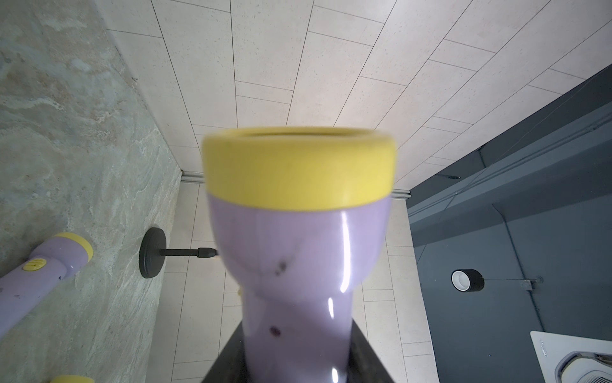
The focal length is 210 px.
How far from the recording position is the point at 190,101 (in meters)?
0.50

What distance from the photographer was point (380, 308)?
30.96 inches

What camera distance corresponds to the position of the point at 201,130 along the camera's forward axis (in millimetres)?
587

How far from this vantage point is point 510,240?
7.429 feet

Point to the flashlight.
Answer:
(298, 239)

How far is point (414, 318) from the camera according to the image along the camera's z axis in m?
0.81

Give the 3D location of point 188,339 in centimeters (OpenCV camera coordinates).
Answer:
(-31.8, 37.8, 62.7)

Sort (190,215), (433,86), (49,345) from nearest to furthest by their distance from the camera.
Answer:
(49,345), (433,86), (190,215)

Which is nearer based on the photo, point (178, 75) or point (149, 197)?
point (178, 75)

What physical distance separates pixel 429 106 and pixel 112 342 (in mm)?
818

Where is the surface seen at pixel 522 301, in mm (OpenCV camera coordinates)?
(2248, 929, 2121)

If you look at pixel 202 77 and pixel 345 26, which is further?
pixel 202 77

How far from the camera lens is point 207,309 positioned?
0.66m

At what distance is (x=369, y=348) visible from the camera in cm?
7.6

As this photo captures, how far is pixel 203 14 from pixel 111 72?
175 millimetres

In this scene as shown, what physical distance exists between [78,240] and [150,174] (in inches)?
11.02

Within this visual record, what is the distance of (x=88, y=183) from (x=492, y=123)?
90.1cm

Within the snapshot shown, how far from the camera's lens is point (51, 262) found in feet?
0.74
